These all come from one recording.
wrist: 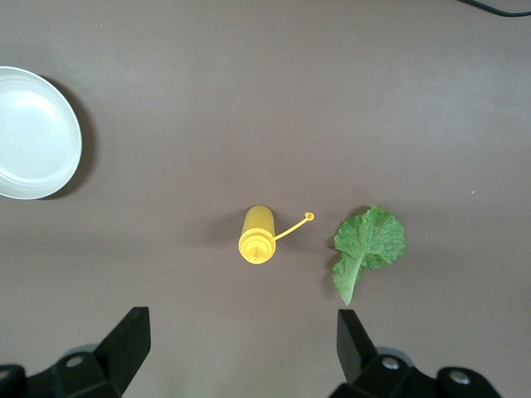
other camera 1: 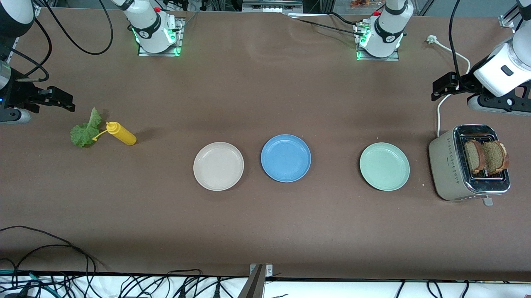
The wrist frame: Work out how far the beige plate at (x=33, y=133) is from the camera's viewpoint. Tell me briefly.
Close to 50.3 cm.

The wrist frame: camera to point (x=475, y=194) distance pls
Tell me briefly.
Maybe 54.0 cm.

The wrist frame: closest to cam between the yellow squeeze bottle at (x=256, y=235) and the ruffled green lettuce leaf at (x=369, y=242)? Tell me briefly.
Going with the yellow squeeze bottle.

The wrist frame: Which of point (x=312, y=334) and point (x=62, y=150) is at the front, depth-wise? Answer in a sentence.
It's point (x=62, y=150).

